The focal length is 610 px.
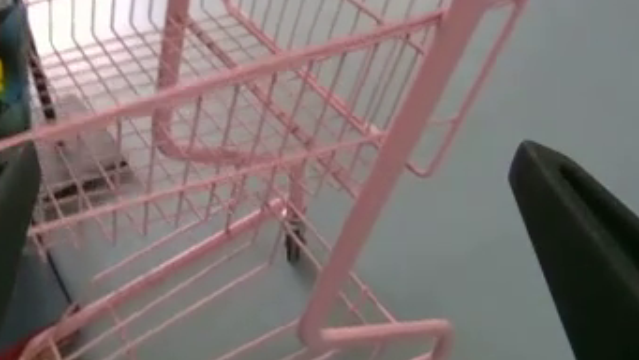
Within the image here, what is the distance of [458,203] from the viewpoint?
134.2cm

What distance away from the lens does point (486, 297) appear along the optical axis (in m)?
1.175

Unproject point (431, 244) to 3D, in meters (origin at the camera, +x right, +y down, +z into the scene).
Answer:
(0.211, 0.130, 1.250)

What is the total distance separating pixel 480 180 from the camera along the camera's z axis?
4.585 feet

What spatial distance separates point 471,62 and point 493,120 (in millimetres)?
220

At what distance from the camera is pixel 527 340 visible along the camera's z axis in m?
1.121

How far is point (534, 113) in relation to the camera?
1.597 metres

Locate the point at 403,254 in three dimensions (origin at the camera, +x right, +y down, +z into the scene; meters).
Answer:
(0.154, 0.146, 1.221)

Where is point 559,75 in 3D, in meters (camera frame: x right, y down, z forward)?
(0.612, -0.269, 1.720)

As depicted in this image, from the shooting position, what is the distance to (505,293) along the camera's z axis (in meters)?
1.189

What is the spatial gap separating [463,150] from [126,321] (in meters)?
0.858

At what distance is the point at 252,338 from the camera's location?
1020 millimetres

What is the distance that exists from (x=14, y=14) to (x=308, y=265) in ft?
2.807

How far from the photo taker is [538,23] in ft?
6.237

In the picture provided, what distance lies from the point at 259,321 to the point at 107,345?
0.258 metres

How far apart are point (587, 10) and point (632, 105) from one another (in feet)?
1.473

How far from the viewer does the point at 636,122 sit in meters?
1.621
